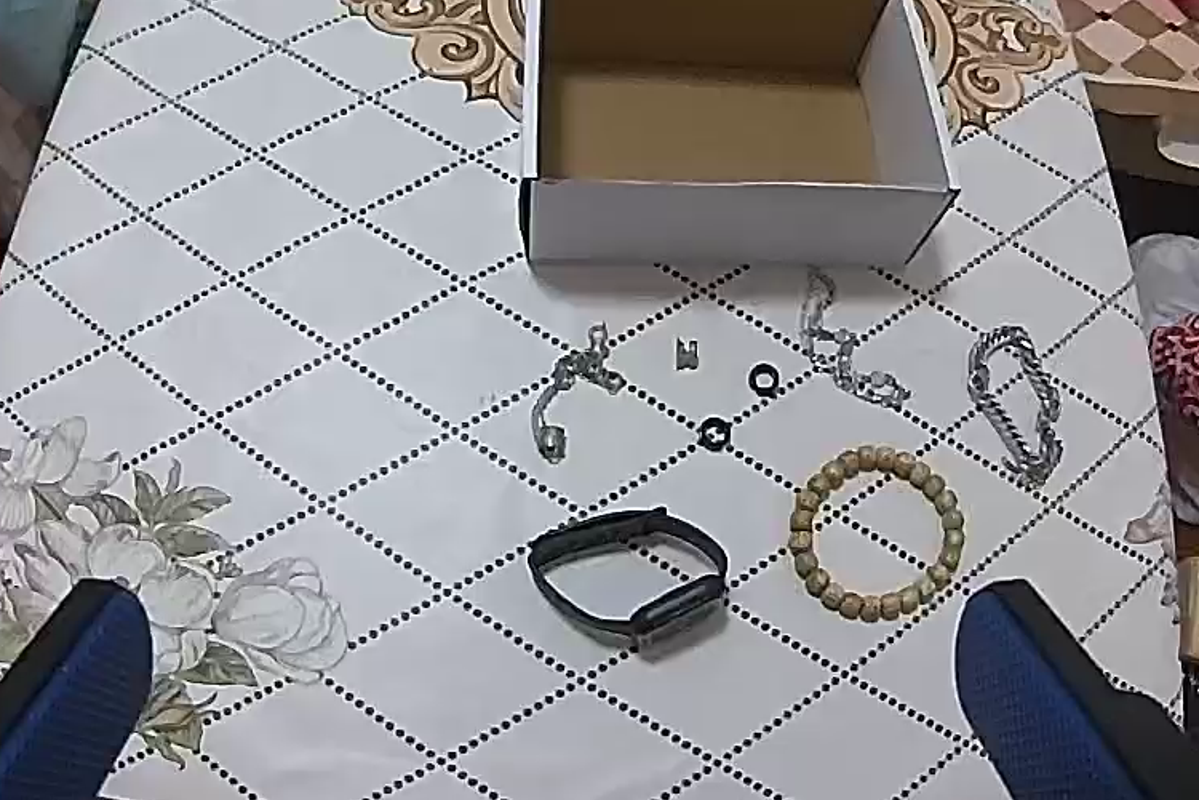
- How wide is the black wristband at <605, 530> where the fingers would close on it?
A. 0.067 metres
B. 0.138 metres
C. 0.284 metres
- A
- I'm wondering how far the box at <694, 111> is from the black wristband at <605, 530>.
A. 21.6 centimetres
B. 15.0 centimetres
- A
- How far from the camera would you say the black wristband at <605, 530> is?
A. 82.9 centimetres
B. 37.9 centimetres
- B
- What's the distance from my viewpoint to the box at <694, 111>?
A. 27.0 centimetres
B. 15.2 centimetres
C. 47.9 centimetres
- C
